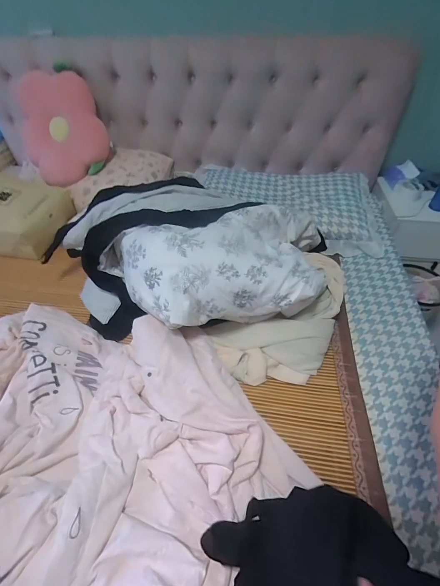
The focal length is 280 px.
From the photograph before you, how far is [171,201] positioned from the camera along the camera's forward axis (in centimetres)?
82.2

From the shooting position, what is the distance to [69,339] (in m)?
0.741

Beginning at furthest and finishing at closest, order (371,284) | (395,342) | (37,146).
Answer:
(37,146) → (371,284) → (395,342)

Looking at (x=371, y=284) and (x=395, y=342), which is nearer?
(x=395, y=342)

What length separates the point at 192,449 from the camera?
0.565m

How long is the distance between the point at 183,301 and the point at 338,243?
2.196ft

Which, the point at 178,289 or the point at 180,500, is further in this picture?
the point at 178,289

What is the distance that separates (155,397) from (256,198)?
90.2 centimetres

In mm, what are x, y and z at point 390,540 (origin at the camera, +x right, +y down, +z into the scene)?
(218, 317, 362)

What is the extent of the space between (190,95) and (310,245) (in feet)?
2.657

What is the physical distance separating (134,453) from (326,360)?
0.515 m

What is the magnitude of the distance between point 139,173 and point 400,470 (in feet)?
4.301

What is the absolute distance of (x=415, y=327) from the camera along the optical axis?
0.799 metres

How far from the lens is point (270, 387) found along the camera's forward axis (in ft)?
2.314

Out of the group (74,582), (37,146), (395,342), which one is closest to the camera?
(74,582)

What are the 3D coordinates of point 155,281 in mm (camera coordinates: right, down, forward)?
(-155, -27, 680)

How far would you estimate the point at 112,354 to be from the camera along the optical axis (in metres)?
0.722

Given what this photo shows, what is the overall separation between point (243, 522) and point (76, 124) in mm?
1379

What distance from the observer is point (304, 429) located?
0.640m

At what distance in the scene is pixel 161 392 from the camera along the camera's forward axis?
2.003ft

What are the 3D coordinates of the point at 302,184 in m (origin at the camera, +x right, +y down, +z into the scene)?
(0.345, -0.456, 1.191)

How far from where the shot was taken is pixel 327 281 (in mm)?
826

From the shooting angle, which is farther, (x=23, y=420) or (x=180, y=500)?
(x=23, y=420)
